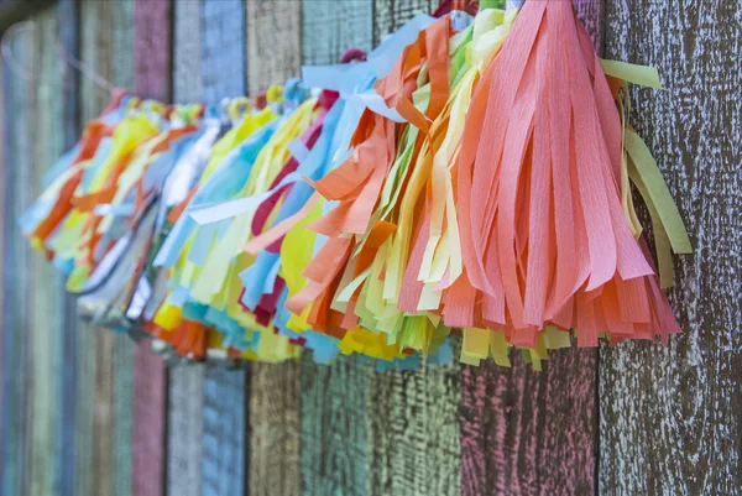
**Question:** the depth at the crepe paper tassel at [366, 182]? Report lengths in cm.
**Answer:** 77.3 cm

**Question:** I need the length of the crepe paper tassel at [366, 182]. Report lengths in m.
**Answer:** 0.230 m

